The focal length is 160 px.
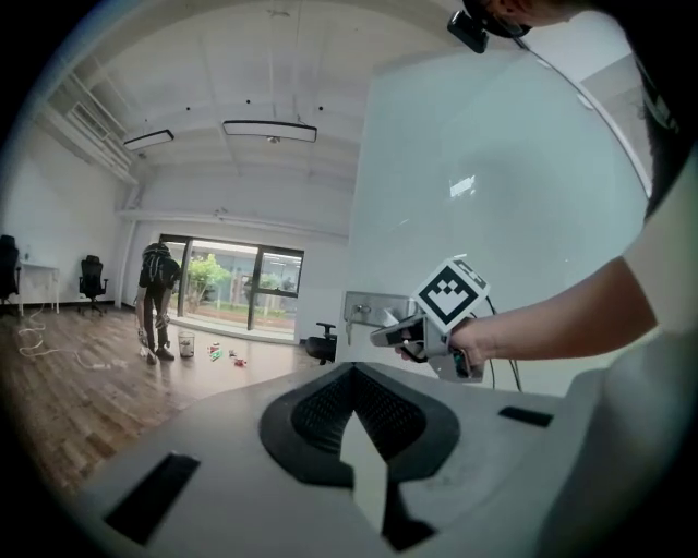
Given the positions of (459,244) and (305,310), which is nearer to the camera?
(459,244)

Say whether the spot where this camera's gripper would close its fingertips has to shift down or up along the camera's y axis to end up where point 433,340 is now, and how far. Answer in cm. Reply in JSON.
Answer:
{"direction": "down", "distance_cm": 3.0}

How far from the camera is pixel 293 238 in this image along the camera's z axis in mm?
3031

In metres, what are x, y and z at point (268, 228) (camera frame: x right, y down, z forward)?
(-1.466, -0.920, 2.700)

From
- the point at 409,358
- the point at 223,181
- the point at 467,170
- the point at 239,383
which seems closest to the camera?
the point at 409,358

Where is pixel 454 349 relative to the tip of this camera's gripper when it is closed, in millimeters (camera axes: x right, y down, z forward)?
(138, 45, 89)

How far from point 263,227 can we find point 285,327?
195.4 centimetres

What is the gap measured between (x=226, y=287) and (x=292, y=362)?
2099mm

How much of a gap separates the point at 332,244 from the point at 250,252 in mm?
1667

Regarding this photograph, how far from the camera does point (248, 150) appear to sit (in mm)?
2222

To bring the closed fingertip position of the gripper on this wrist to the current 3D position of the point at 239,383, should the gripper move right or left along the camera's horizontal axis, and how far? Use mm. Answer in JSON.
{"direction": "left", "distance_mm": 1167}

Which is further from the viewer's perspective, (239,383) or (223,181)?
(223,181)

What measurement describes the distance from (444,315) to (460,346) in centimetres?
5.2

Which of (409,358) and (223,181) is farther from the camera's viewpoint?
(223,181)

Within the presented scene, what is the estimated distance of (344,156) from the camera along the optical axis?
2422 millimetres

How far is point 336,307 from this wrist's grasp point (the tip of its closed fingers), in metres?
2.97

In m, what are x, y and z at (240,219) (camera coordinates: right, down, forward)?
(-1.830, -0.998, 2.346)

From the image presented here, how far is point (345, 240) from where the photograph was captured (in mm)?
3118

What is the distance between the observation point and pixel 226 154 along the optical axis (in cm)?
220.2

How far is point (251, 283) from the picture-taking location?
9.747ft

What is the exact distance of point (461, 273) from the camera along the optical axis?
19.6 cm

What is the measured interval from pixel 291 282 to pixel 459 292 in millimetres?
3208

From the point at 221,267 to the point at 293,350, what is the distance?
2216 mm

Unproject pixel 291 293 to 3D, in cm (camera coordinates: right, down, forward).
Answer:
(-116.1, 28.3, 312.7)

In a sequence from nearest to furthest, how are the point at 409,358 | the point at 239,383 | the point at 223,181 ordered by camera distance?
the point at 409,358, the point at 239,383, the point at 223,181

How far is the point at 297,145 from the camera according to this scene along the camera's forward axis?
2220 millimetres

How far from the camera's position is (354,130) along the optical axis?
73.84 inches
